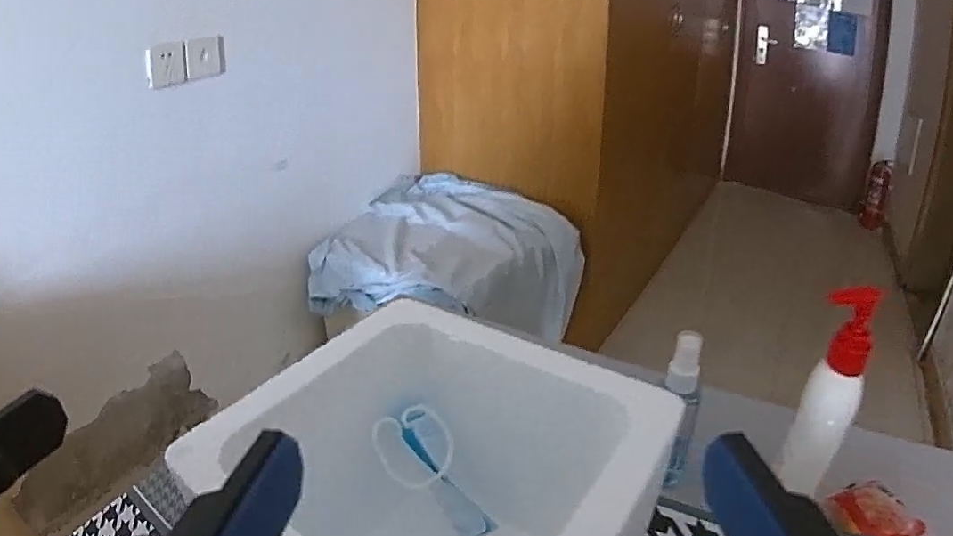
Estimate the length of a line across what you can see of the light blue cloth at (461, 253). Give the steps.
Actual span ≈ 67.3 cm
Opposite edges: (328, 237), (583, 268)
Apparent span = √((583 − 328)² + (268 − 237)²) = 257 px
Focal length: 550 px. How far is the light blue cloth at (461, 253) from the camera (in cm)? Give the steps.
Distance from the camera = focal length × actual span / apparent span = 550 × 67.3 / 257 = 144.0 cm
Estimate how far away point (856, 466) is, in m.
0.389
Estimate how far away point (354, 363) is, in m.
0.282
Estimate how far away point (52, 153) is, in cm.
71.8
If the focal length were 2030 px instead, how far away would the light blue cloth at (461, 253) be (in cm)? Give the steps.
Distance from the camera = focal length × actual span / apparent span = 2030 × 67.3 / 257 = 531.6 cm
